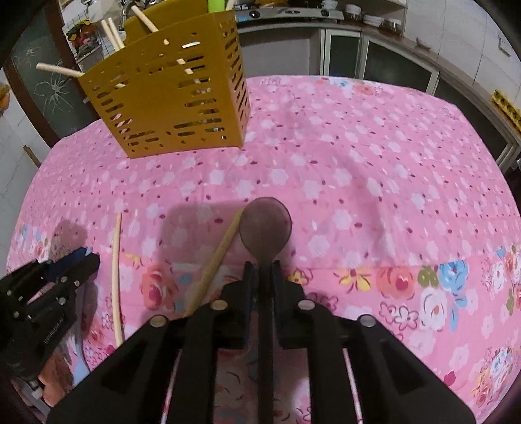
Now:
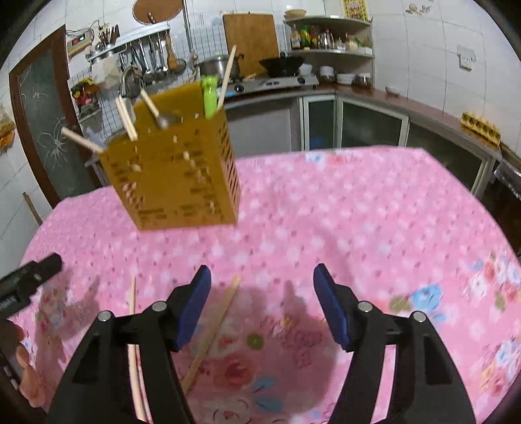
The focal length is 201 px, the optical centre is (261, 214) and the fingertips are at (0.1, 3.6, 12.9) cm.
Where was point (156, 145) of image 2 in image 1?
[144, 54]
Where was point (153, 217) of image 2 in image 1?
[143, 142]
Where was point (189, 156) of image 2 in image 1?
[185, 63]
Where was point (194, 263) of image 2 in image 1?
[187, 193]
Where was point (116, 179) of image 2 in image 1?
[100, 102]
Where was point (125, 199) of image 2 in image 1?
[111, 124]
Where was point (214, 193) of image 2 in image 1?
[216, 107]
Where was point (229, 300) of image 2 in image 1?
[227, 242]
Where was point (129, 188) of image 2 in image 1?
[114, 110]
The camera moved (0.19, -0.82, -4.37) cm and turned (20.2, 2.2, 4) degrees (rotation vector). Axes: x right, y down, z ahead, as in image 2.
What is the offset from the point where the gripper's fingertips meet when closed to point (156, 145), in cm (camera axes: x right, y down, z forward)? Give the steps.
In image 1: (144, 54)
Lens distortion: too large to triangulate
Depth by eye ≈ 17.5 cm
Right of the camera ≈ -10.6 cm
Down from the camera ≈ -7.0 cm
Offset = (right, down, depth) - fingertips = (-10.6, -7.0, 17.5) - (0.1, 3.6, 12.9) = (-10.7, -10.6, 4.6) cm
Is that point where the fingertips would close? no
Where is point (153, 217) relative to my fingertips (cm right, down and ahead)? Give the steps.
In image 1: (143, 142)
Lens distortion: too large to triangulate
Depth by eye ≈ 23.9 cm
Right of the camera ≈ -14.2 cm
Down from the camera ≈ 0.5 cm
Offset = (right, down, depth) - fingertips = (-14.2, 0.5, 23.9) - (0.1, 3.6, 12.9) = (-14.3, -3.1, 11.0) cm
Is that point where the fingertips would close? no
